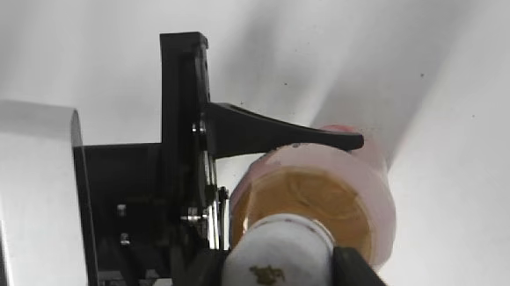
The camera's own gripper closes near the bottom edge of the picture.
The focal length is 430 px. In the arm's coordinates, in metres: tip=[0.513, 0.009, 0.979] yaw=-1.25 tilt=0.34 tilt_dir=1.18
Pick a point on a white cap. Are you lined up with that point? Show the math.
White cap: pixel (276, 281)
Spot straight below the gripper: (279, 280)
Gap right in the image ≈ 0.002 m
Gap up in the image ≈ 0.007 m
Image right, in the arm's axes = (cos(yaw), sin(yaw)) = (cos(-1.25), sin(-1.25)) = (0.315, -0.949)
Image up, in the arm's axes = (-sin(yaw), cos(yaw)) = (0.949, 0.315)
Move = gap right × image right + gap up × image up = 0.002 × (0.315, -0.949) + 0.007 × (0.949, 0.315) = (0.007, 0.000) m
Target = tip + move = (0.513, 0.009) + (0.007, 0.000) = (0.520, 0.009) m
Length of the move = √(0.007² + 0.000²) = 0.007 m
Lined up (within 0.02 m)? 0.007 < 0.02, so yes
